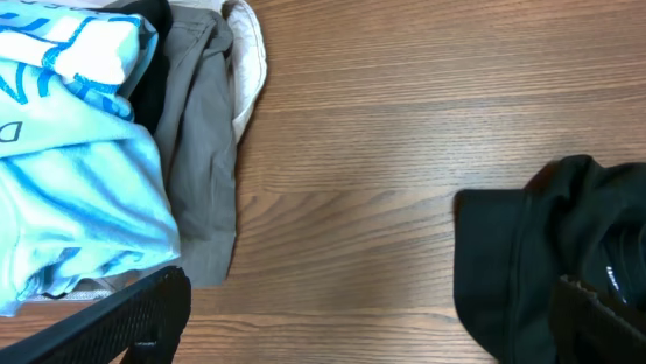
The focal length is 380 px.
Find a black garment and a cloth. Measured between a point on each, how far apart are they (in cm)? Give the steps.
Black garment: pixel (633, 225), depth ≈ 34.9 cm
Cloth: pixel (86, 222), depth ≈ 23.5 cm
Difference in the image plane ≈ 42.3 cm
Depth difference = 34.9 - 23.5 = 11.4 cm
Distance = √(difference in the image plane² + depth difference²) = √(42.3² + 11.4²) = 43.8 cm
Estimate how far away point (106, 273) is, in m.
0.273
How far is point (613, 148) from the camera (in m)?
0.388
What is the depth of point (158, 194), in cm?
27.7
